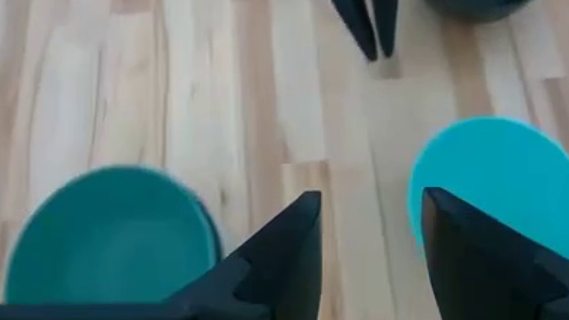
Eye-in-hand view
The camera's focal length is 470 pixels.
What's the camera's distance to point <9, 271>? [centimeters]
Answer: About 34.8 centimeters
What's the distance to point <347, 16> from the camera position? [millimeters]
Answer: About 256 millimeters
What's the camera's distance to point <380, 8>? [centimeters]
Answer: About 24.5 centimeters
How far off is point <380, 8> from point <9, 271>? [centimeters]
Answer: About 30.5 centimeters
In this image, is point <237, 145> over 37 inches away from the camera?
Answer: No
